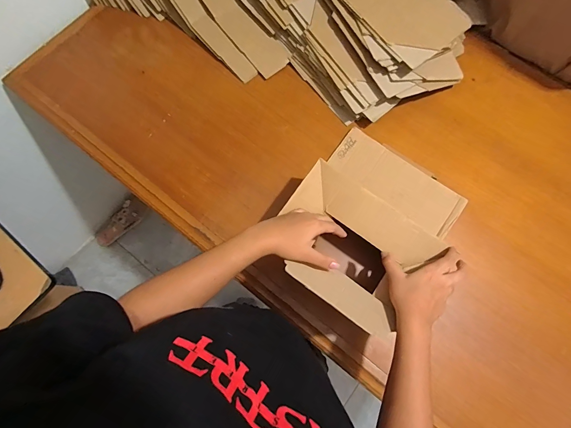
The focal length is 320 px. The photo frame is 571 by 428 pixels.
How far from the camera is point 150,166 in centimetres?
63.6

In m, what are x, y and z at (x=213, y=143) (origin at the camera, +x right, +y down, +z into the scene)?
(-0.149, -0.146, 0.663)

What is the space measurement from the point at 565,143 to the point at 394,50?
410 mm

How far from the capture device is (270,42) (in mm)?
704

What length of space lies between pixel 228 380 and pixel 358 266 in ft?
1.366

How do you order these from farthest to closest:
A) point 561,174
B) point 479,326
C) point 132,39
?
point 132,39 > point 561,174 > point 479,326

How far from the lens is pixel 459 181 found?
652 millimetres

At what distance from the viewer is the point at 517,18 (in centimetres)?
64.6

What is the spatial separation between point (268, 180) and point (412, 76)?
0.347 m

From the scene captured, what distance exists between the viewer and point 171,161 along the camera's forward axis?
0.643m

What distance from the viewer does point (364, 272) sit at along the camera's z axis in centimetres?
59.3

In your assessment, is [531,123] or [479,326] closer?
[479,326]

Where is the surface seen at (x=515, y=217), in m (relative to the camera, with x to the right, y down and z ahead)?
(0.445, 0.008, 0.624)

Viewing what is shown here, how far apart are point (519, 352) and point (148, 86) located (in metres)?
0.881

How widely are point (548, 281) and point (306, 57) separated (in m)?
0.636

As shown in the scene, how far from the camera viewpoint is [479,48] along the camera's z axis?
0.734 metres

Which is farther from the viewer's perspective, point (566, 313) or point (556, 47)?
point (556, 47)

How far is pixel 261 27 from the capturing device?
0.705 metres

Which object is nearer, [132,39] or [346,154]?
[346,154]

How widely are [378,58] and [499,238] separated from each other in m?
0.409

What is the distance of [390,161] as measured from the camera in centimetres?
64.7

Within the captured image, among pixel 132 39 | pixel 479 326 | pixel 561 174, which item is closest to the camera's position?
pixel 479 326

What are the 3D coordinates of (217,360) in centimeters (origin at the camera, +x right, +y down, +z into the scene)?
(-4.7, 10.1, 22.2)
